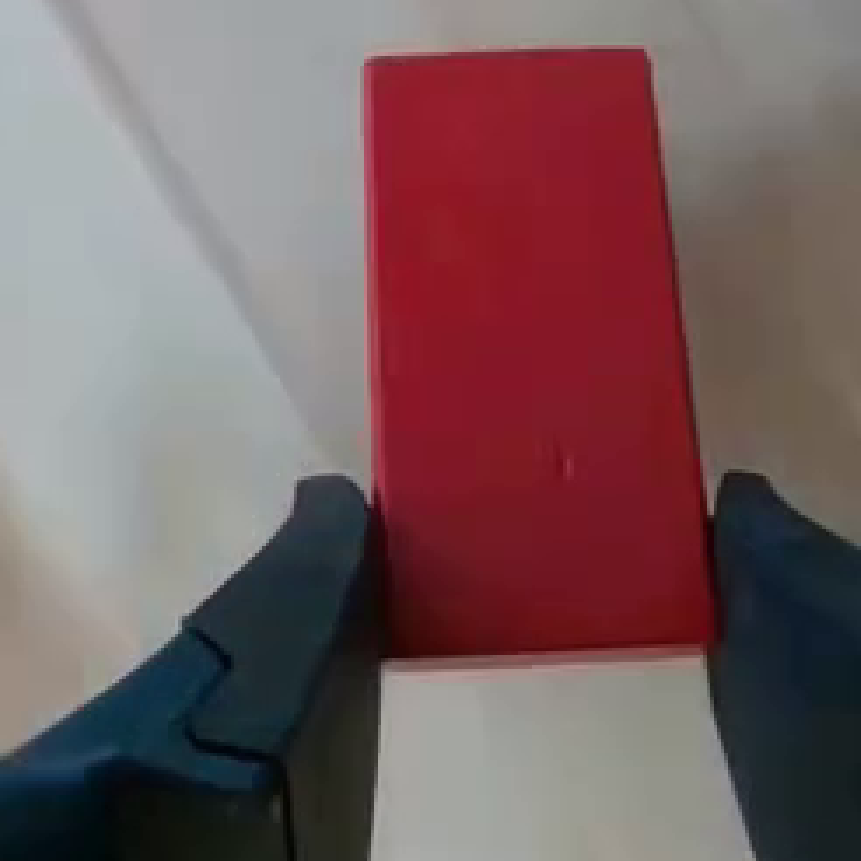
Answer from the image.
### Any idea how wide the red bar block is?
roughly 29 millimetres

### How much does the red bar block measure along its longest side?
roughly 58 millimetres

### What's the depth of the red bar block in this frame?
roughly 101 millimetres

